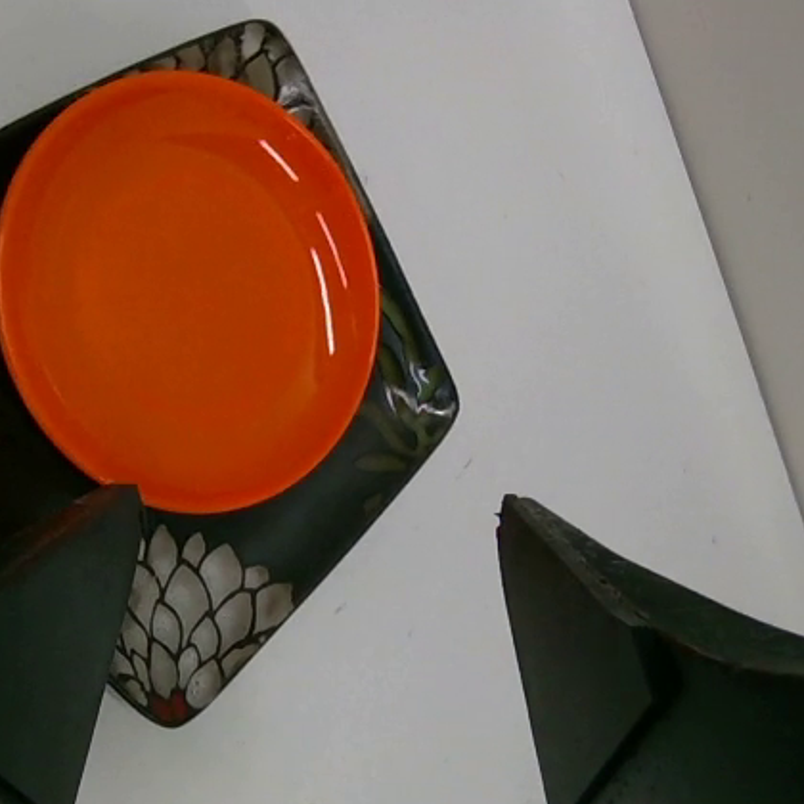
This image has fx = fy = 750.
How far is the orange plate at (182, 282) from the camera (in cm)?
25.0
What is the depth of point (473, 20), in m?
0.388
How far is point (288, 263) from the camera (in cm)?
28.9
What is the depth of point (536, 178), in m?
0.428
